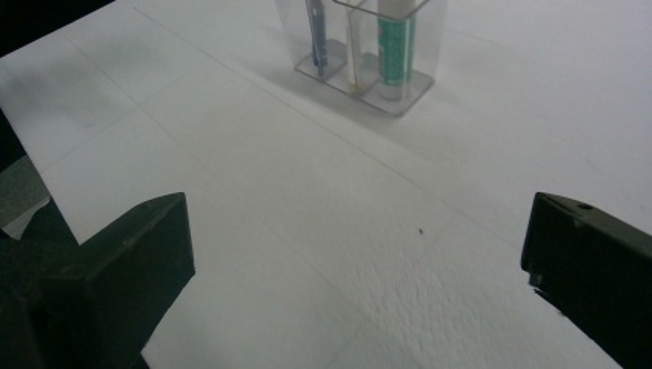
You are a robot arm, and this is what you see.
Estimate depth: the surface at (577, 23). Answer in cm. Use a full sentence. The surface at (577, 23) sits 30.3 cm from the camera.
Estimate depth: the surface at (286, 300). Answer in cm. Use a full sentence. The estimated depth of the surface at (286, 300) from the camera is 20.7 cm.
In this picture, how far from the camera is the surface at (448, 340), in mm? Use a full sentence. Seen from the camera, the surface at (448, 340) lies at a depth of 180 mm.
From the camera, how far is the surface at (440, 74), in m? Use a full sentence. The surface at (440, 74) appears at a camera distance of 0.295 m.
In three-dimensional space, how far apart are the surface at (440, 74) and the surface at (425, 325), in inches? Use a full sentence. Measured in 3D, the distance from the surface at (440, 74) to the surface at (425, 325) is 8.4 in.
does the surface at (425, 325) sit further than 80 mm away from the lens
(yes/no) yes
